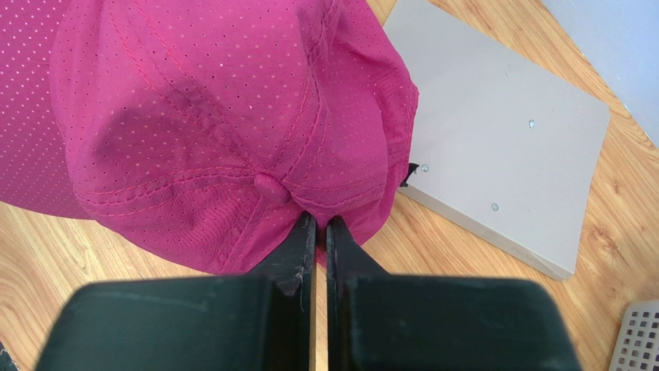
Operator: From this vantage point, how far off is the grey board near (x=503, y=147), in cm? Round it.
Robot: About 38 cm.
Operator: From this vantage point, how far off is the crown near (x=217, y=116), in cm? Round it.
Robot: About 11 cm.
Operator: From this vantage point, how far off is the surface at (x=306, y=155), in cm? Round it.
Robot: About 11 cm.
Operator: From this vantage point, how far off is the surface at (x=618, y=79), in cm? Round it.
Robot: About 42 cm.
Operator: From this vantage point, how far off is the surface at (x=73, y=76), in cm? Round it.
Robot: About 12 cm.
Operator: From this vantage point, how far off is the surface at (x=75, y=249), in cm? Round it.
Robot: About 30 cm.
